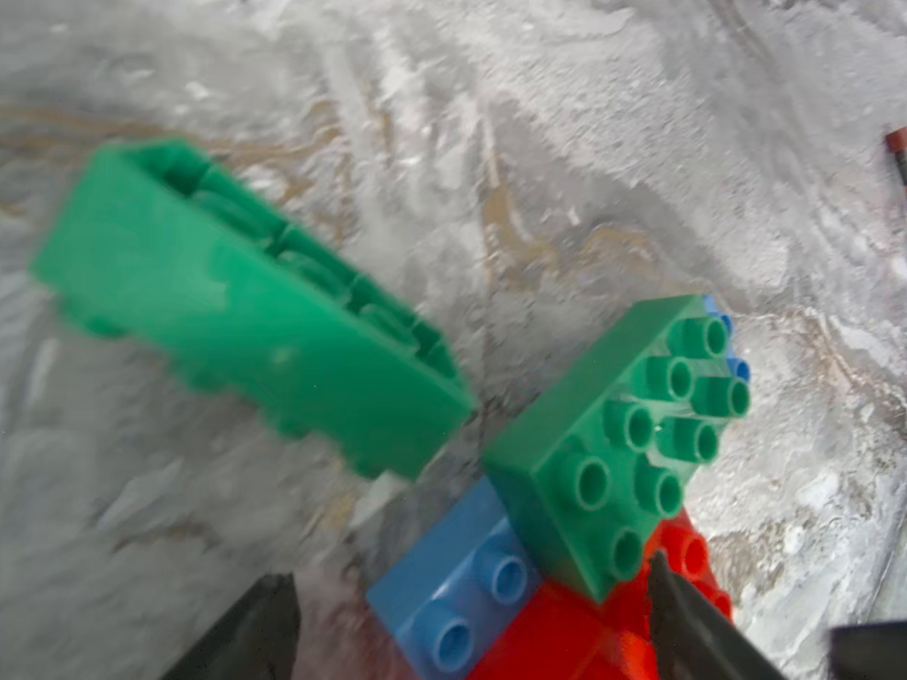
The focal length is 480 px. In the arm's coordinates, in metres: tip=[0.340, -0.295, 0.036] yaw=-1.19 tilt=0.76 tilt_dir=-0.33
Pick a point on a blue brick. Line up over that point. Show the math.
Blue brick: pixel (457, 591)
Spot straight below the gripper: (455, 591)
Gap right in the image ≈ 0.001 m
Gap up in the image ≈ 0.000 m
Image right, in the arm's axes = (cos(yaw), sin(yaw)) = (cos(-1.19), sin(-1.19)) = (0.372, -0.928)
Image up, in the arm's axes = (-sin(yaw), cos(yaw)) = (0.928, 0.372)
Move = gap right · image right + gap up · image up = 0.001 · (0.372, -0.928) + 0.000 · (0.928, 0.372) = (0.000, -0.001) m
New position = tip + move = (0.340, -0.295) + (0.000, -0.001) = (0.340, -0.296) m
Length of the move = √(0.000² + (-0.001)²) = 0.001 m
Lined up to begin with (within 0.02 m)? 0.001 < 0.02, so yes
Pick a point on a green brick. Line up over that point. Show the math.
Green brick: pixel (600, 454)
Spot straight below the gripper: (455, 591)
Gap right in the image ≈ 0.029 m
Gap up in the image ≈ 0.026 m
Image right, in the arm's axes = (cos(yaw), sin(yaw)) = (cos(-1.19), sin(-1.19)) = (0.372, -0.928)
Image up, in the arm's axes = (-sin(yaw), cos(yaw)) = (0.928, 0.372)
Move = gap right · image right + gap up · image up = 0.029 · (0.372, -0.928) + 0.026 · (0.928, 0.372) = (0.035, -0.017) m
New position = tip + move = (0.340, -0.295) + (0.035, -0.017) = (0.375, -0.312) m
Length of the move = √(0.035² + (-0.017)²) = 0.039 m
Lined up to begin with (within 0.02 m)? 0.039 ≥ 0.02, so no
